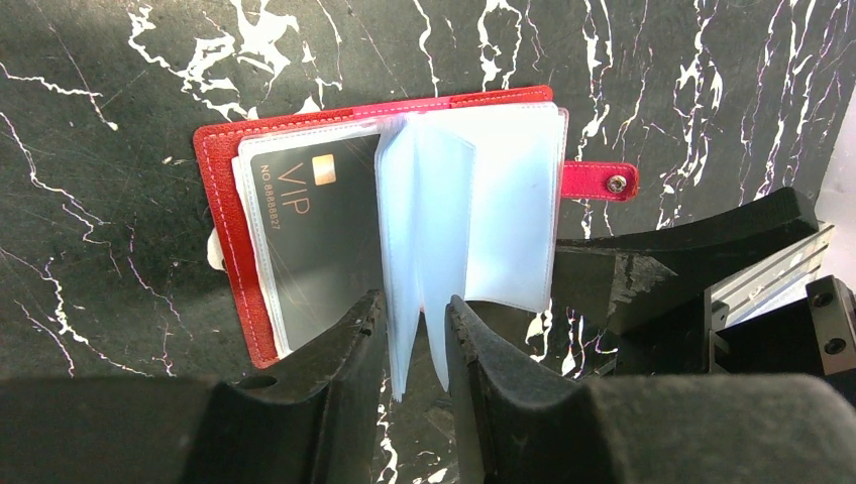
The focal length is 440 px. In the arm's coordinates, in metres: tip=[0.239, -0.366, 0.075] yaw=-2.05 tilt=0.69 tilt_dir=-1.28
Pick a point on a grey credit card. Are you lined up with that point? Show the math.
Grey credit card: at (316, 192)
Where the gripper would land if lowered vertically: (350, 242)
Offset right in the picture ≈ -0.013 m
Offset up in the picture ≈ 0.026 m
Picture right, in the arm's axes = (cos(yaw), sin(yaw)) = (cos(-2.05), sin(-2.05)) = (-0.461, -0.887)
Picture up, in the arm's axes = (-sin(yaw), cos(yaw)) = (0.887, -0.461)
Move = offset right * picture right + offset up * picture up = -0.013 * (-0.461, -0.887) + 0.026 * (0.887, -0.461) = (0.029, 0.000) m
Goal = tip + move = (0.239, -0.366) + (0.029, 0.000) = (0.268, -0.366) m
Length of the move = sqrt(0.029^2 + 0.000^2) = 0.029 m
Lined up (within 0.02 m)? 0.029 >= 0.02, so no
